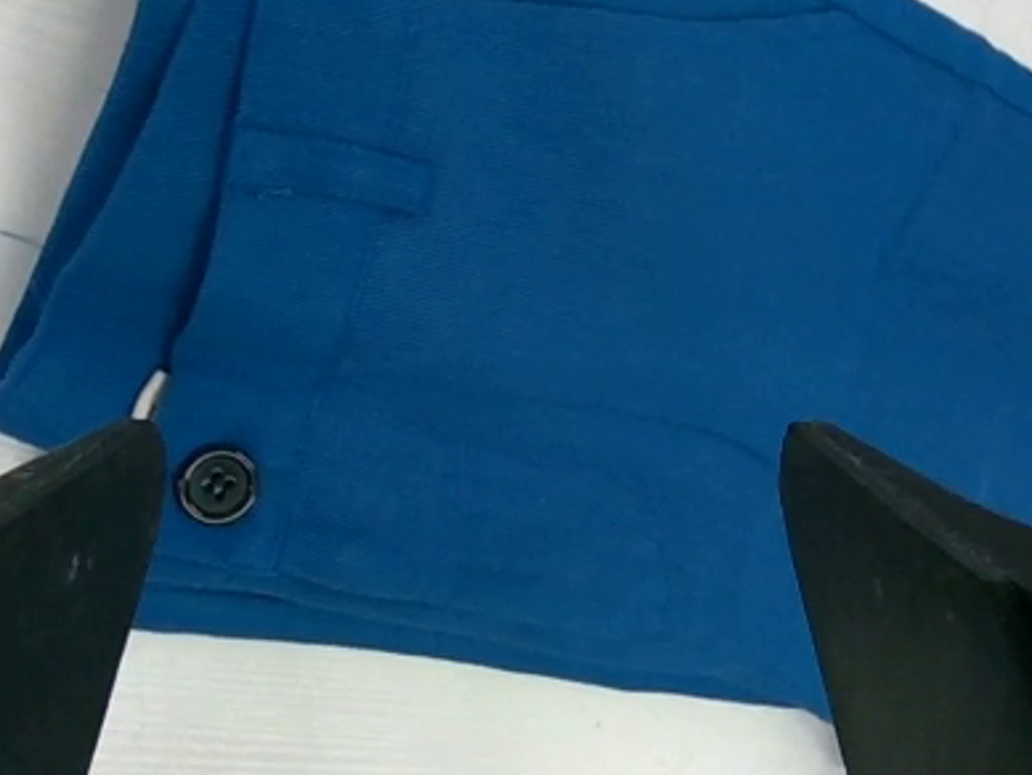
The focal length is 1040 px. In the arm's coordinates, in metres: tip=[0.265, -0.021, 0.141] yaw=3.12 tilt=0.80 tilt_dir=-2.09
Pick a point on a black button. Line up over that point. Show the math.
Black button: at (221, 476)
Spot straight below the gripper: (273, 310)
Offset right in the image ≈ -0.015 m
Offset up in the image ≈ -0.040 m
Image right, in the arm's axes = (cos(yaw), sin(yaw)) = (cos(3.12), sin(3.12)) = (-1.000, 0.022)
Image up, in the arm's axes = (-sin(yaw), cos(yaw)) = (-0.022, -1.000)
Move = offset right × image right + offset up × image up = -0.015 × (-1.000, 0.022) + (-0.040) × (-0.022, -1.000) = (0.016, 0.040) m
New position = tip + move = (0.265, -0.021) + (0.016, 0.040) = (0.281, 0.019) m
Length of the move = √(0.016² + 0.040²) = 0.043 m
Already lined up (within 0.02 m)? 0.043 ≥ 0.02, so no
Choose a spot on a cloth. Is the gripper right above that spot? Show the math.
Cloth: at (521, 171)
Spot straight below the gripper: (273, 310)
Offset right in the image ≈ 0.072 m
Offset up in the image ≈ 0.032 m
Image right, in the arm's axes = (cos(yaw), sin(yaw)) = (cos(3.12), sin(3.12)) = (-1.000, 0.022)
Image up, in the arm's axes = (-sin(yaw), cos(yaw)) = (-0.022, -1.000)
Move = offset right × image right + offset up × image up = 0.072 × (-1.000, 0.022) + 0.032 × (-0.022, -1.000) = (-0.073, -0.030) m
New position = tip + move = (0.265, -0.021) + (-0.073, -0.030) = (0.192, -0.051) m
Length of the move = √((-0.073)² + (-0.030)²) = 0.079 m
Lined up (within 0.02 m)? 0.079 ≥ 0.02, so no
